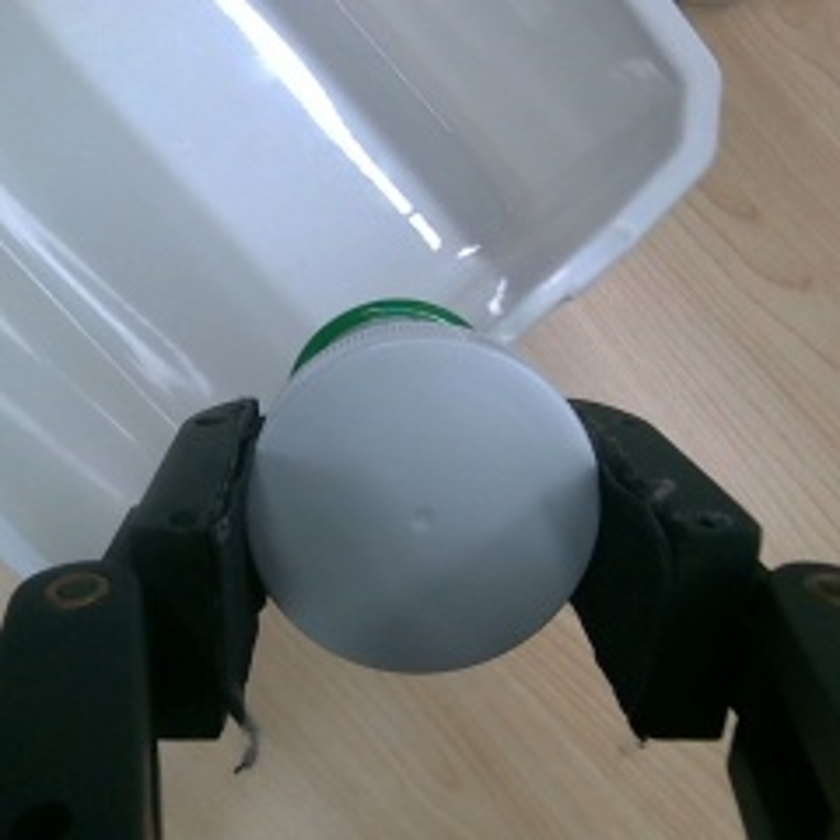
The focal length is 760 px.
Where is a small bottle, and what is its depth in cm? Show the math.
Position in the image: (425, 463)
Opposite edges: (271, 413), (575, 587)
Size in pixels = √((575 − 271)² + (587 − 413)²) = 350 px
Actual size ≈ 4.0 cm
Depth = focal length × actual size ÷ size in pixels = 760 × 4.0 ÷ 350 = 8.7 cm
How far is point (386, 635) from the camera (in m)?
0.089
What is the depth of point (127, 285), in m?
0.280
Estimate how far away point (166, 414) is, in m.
0.285
